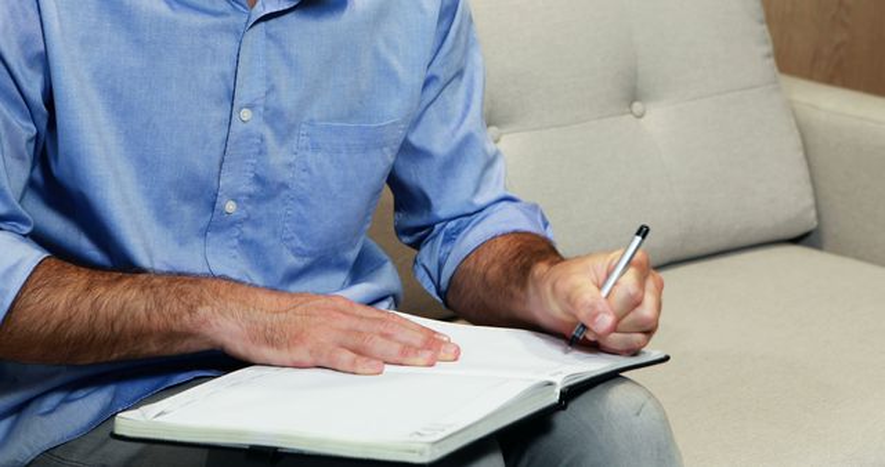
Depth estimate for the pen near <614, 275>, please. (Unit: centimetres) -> 159.0 centimetres.
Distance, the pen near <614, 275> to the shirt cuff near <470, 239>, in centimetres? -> 23.5 centimetres.
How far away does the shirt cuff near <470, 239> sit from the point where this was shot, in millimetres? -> 1799 millimetres.
